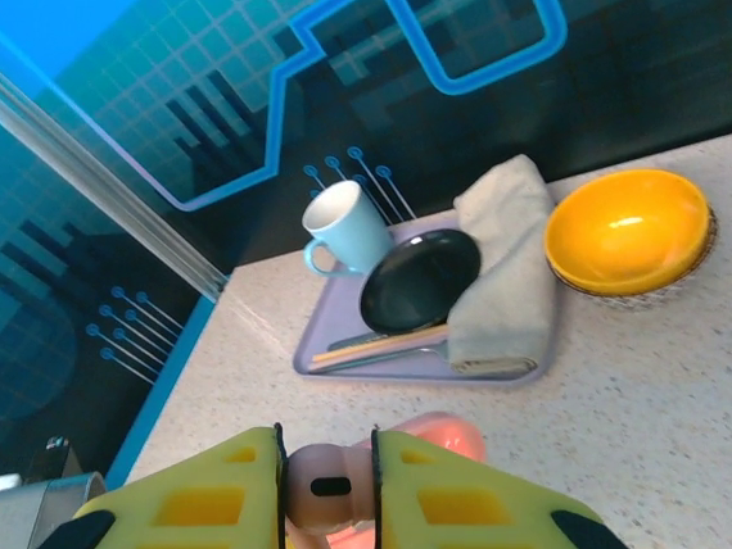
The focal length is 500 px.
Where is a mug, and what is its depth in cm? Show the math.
Location: (340, 222)
Edges: (314, 197), (367, 273)
Apparent size = √((367 - 314)² + (273 - 197)²) = 93 px
Actual size ≈ 11.8 cm
Distance = focal length × actual size / apparent size = 500 × 11.8 / 93 = 63.4 cm
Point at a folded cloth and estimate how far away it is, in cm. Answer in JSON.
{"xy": [500, 267], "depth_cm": 47.4}
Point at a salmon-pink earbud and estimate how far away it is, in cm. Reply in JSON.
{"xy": [324, 484], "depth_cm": 8.3}
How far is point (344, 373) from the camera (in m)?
0.56
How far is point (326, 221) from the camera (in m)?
0.64
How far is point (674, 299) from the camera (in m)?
0.40
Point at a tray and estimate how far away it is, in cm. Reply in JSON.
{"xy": [411, 368], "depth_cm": 50.9}
